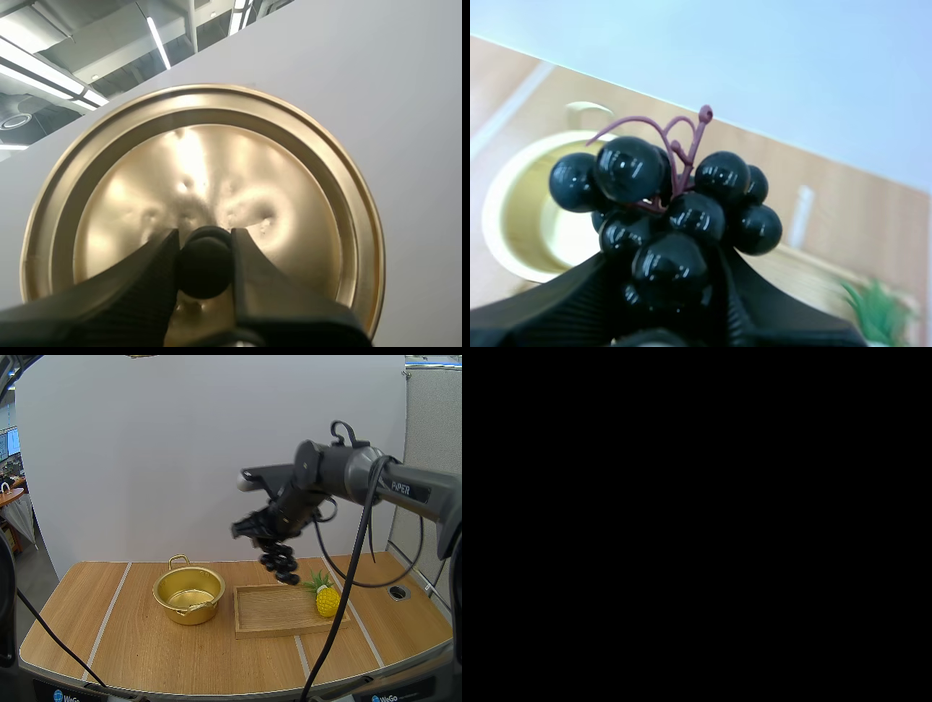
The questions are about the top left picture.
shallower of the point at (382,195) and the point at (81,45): the point at (382,195)
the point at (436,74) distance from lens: 419 mm
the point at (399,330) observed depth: 394 mm
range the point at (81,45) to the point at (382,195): 1721 mm
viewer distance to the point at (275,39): 432 mm
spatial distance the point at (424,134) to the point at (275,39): 261 mm
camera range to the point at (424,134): 403 mm
